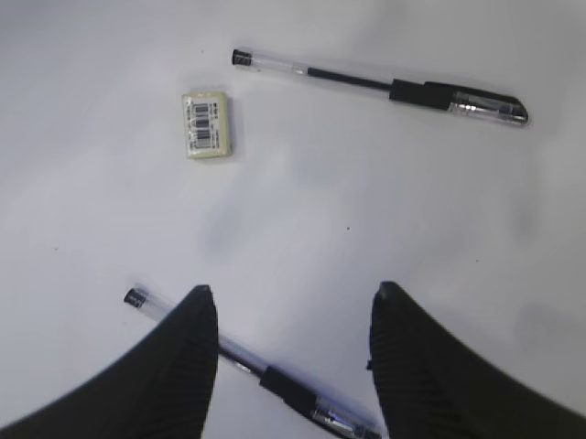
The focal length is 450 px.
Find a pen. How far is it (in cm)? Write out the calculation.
Location: (461, 101)
Endpoints: (233, 56), (527, 113)
Size in pixels = √((527 − 233)² + (113 − 56)²) = 299 px
Real size ≈ 15.2 cm
Depth = focal length × real size ÷ size in pixels = 450 × 15.2 ÷ 299 = 22.9 cm
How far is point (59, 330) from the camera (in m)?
0.248
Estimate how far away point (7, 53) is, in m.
0.248
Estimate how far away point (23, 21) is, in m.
0.247
